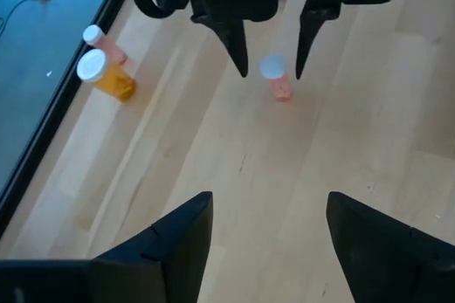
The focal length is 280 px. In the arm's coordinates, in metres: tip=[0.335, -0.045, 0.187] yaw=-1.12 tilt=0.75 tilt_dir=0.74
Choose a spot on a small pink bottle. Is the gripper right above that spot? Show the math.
Small pink bottle: at (96, 39)
Spot straight below the gripper: (304, 245)
Offset right in the picture ≈ -0.255 m
Offset up in the picture ≈ 0.270 m
Picture right, in the arm's axes = (cos(yaw), sin(yaw)) = (cos(-1.12), sin(-1.12)) = (0.436, -0.900)
Picture up, in the arm's axes = (-sin(yaw), cos(yaw)) = (0.900, 0.436)
Move = offset right × picture right + offset up × picture up = -0.255 × (0.436, -0.900) + 0.270 × (0.900, 0.436) = (0.132, 0.347) m
Goal = tip + move = (0.335, -0.045) + (0.132, 0.347) = (0.467, 0.302) m
Length of the move = √(0.132² + 0.347²) = 0.371 m
Lined up (within 0.02 m)? 0.371 ≥ 0.02, so no
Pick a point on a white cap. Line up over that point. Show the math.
White cap: at (94, 61)
Spot straight below the gripper: (304, 245)
Offset right in the picture ≈ -0.241 m
Offset up in the picture ≈ 0.225 m
Picture right, in the arm's axes = (cos(yaw), sin(yaw)) = (cos(-1.12), sin(-1.12)) = (0.436, -0.900)
Picture up, in the arm's axes = (-sin(yaw), cos(yaw)) = (0.900, 0.436)
Move = offset right × picture right + offset up × picture up = -0.241 × (0.436, -0.900) + 0.225 × (0.900, 0.436) = (0.097, 0.315) m
Goal = tip + move = (0.335, -0.045) + (0.097, 0.315) = (0.432, 0.270) m
Length of the move = √(0.097² + 0.315²) = 0.330 m
Lined up before the move (within 0.02 m)? 0.330 ≥ 0.02, so no
